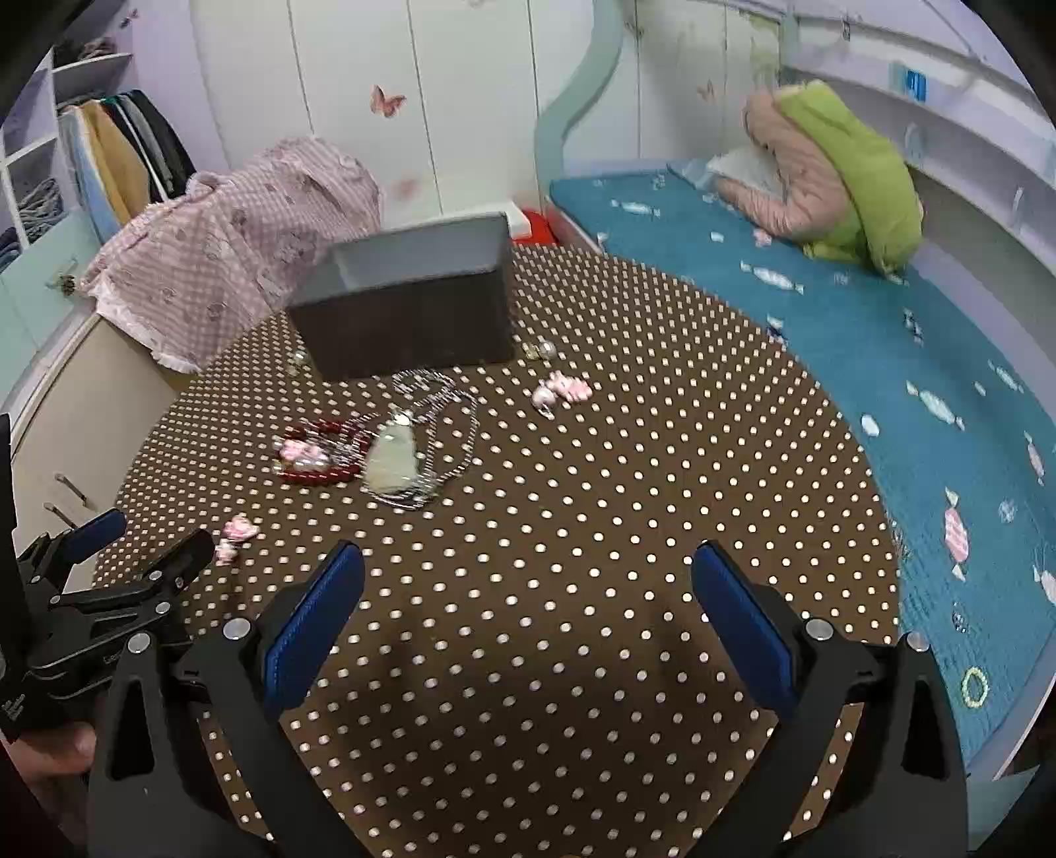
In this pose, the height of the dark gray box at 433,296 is 0.068 meters.
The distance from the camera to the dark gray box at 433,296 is 0.218 meters.
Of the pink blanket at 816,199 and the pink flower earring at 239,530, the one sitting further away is the pink blanket.
